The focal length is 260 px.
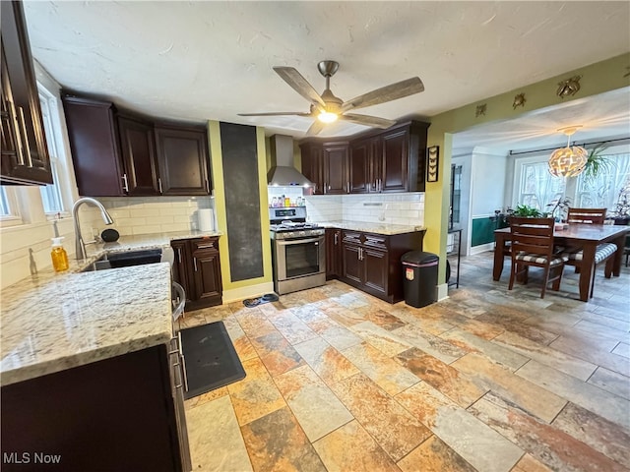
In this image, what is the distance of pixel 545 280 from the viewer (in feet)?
10.6

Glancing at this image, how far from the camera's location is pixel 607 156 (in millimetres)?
4789

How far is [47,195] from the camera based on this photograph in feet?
6.95

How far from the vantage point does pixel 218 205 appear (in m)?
3.25

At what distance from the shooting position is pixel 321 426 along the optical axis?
5.03ft

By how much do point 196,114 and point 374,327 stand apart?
3.04 metres

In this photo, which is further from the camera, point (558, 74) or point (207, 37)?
point (558, 74)

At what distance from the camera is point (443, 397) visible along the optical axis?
5.62ft

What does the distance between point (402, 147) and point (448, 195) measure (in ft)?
2.70

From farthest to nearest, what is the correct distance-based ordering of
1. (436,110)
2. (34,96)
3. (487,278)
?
(487,278) → (436,110) → (34,96)

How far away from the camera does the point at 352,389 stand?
5.93ft

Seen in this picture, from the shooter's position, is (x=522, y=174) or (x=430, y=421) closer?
(x=430, y=421)

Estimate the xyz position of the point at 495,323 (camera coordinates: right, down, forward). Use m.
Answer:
(1.88, 0.91, 2.67)

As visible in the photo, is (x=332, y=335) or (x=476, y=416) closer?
(x=476, y=416)

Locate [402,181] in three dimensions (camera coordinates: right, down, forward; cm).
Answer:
(112, -70, 328)

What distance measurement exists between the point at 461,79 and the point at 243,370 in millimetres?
2989

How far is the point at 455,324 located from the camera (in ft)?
8.77

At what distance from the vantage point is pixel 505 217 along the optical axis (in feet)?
19.1

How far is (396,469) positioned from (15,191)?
8.71 ft

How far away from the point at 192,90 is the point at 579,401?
3.71 meters

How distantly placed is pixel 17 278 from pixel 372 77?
2644 mm

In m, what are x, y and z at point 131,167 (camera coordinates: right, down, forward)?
(-2.00, -0.75, 2.79)

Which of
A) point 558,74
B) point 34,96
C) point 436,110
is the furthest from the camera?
point 436,110
